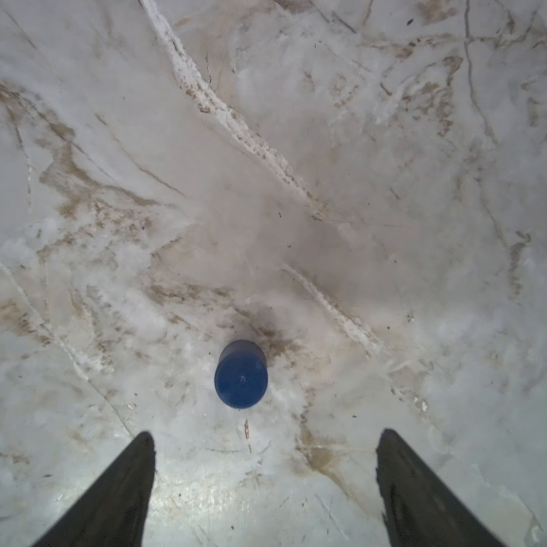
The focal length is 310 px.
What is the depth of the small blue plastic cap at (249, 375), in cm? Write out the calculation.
Actual size: about 2.4 cm
Edges: (216, 367), (268, 381)
Size in the image = sqrt((268 - 216)^2 + (381 - 367)^2) = 54 px
Distance from the camera = focal length * actual size / size in the image = 310 * 2.4 / 54 = 13.8 cm
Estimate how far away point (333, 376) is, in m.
0.167
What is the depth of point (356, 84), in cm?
17.0
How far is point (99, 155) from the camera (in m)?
0.162
